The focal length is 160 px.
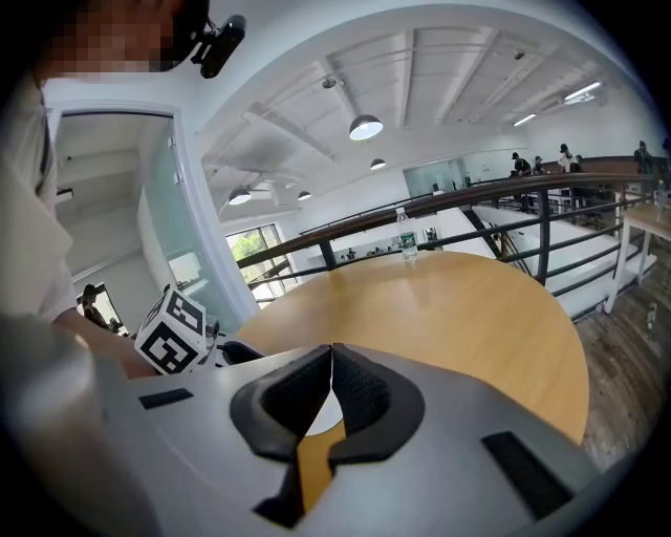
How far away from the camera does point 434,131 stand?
4162 mm

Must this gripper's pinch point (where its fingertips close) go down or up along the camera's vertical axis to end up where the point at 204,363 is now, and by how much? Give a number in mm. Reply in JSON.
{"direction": "down", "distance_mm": 70}

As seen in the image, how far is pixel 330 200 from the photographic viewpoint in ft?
19.54

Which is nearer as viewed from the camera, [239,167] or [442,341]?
[442,341]

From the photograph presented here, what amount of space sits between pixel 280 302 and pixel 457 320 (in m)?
0.67

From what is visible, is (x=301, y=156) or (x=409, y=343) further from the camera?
(x=301, y=156)

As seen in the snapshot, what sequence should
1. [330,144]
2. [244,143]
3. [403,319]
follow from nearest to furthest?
[403,319] < [244,143] < [330,144]

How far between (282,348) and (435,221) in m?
5.95

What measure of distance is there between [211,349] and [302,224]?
22.060 ft

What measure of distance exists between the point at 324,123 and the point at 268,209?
10.571ft

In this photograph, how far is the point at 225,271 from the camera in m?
1.03

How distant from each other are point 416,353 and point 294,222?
22.435 ft

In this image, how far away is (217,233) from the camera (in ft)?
3.29

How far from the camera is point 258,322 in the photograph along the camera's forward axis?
578mm

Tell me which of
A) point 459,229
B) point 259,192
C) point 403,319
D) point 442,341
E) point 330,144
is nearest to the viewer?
point 442,341

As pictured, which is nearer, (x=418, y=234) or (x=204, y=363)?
(x=204, y=363)

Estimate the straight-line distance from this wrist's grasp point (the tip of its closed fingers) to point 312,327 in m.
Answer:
0.37

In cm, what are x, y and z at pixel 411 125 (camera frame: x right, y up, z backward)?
(264.6, 482.8, -417.1)

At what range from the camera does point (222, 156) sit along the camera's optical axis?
283.7 cm

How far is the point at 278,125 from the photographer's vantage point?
2.67 m

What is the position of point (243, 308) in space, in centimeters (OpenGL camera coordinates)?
(-71.0, -35.1, -110.2)

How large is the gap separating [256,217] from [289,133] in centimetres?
268.3

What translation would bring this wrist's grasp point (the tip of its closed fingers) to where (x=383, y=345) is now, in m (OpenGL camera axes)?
(0.107, -0.121, -0.200)

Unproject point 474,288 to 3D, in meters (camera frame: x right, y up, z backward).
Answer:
(0.373, -0.069, -0.344)

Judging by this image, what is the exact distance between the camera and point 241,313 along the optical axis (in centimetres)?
108.4

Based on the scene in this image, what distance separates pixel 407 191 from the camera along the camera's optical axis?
17.224 feet

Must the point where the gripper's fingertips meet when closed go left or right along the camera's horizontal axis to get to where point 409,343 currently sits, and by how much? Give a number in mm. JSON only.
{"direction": "right", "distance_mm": 157}
